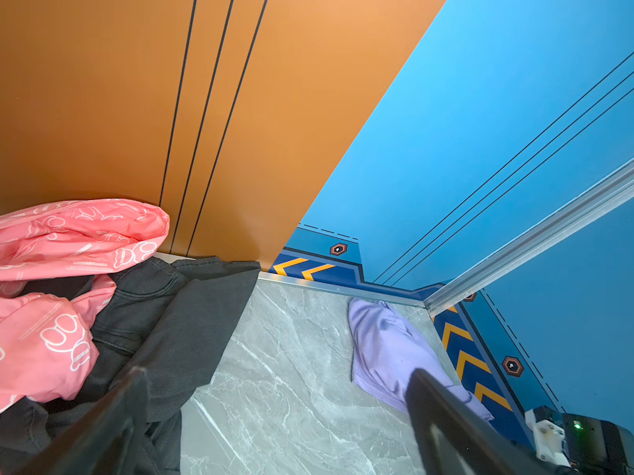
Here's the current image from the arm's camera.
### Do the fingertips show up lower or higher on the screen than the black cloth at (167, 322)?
lower

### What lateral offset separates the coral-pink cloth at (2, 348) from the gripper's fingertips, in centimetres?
28.5 cm left

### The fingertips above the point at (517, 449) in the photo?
yes

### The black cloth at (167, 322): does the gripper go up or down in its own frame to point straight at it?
down

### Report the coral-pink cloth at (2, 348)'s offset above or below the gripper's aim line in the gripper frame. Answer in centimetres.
13.5 cm down

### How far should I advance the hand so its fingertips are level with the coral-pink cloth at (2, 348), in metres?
about 0.136 m

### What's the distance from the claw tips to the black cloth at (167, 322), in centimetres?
about 37.2 cm

